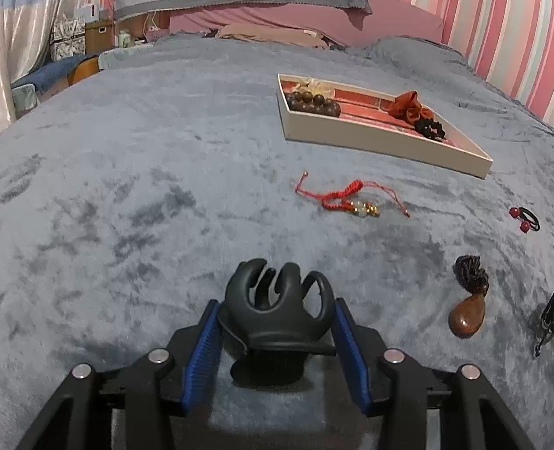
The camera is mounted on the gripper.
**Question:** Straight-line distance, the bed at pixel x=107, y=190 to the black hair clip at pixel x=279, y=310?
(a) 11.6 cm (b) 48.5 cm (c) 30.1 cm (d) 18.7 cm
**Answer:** d

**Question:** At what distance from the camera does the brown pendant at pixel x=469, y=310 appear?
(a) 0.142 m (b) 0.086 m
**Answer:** a

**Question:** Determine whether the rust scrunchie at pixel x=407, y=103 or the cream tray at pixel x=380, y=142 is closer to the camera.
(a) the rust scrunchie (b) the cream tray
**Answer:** b

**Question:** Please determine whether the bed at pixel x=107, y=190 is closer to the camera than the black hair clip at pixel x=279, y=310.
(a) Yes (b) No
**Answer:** b

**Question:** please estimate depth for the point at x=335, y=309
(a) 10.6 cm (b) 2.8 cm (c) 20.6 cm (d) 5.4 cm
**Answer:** a

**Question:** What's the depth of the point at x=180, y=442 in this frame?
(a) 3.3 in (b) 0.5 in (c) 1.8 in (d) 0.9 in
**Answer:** a

